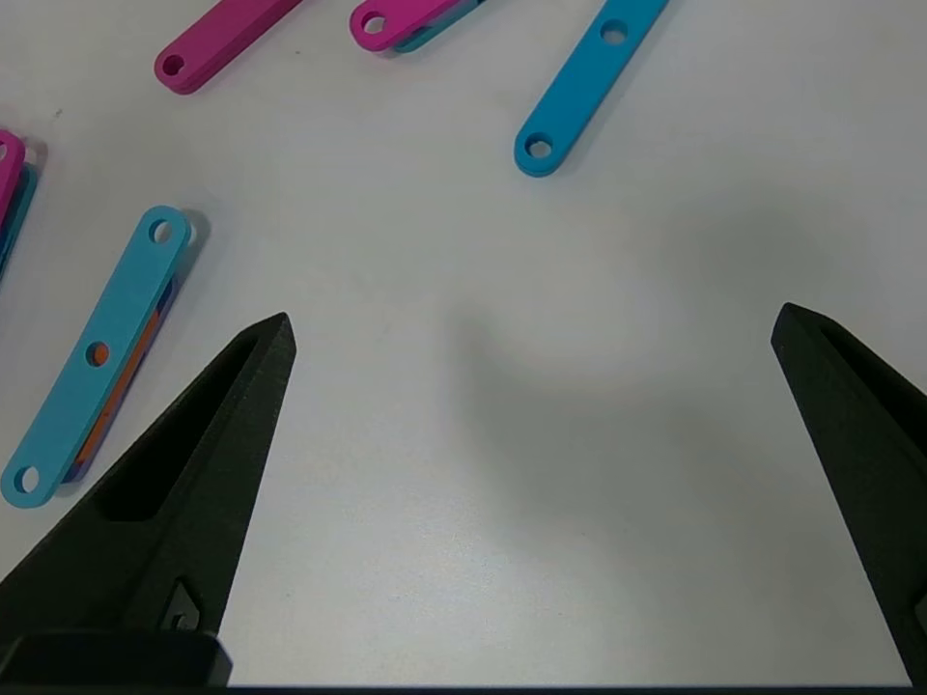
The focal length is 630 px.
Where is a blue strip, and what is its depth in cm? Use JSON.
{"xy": [581, 85], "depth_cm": 22.2}
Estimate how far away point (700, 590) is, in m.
0.20
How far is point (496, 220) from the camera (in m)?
0.23
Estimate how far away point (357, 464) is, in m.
0.22
